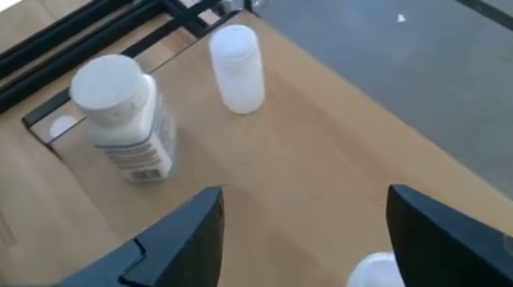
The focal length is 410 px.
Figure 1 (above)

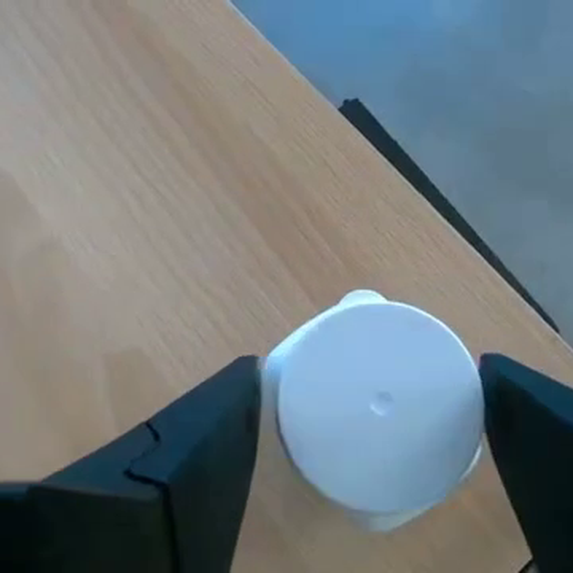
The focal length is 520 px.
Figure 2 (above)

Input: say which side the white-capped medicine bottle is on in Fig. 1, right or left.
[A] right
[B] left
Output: [B]
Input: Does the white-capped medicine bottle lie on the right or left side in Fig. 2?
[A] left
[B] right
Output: [B]
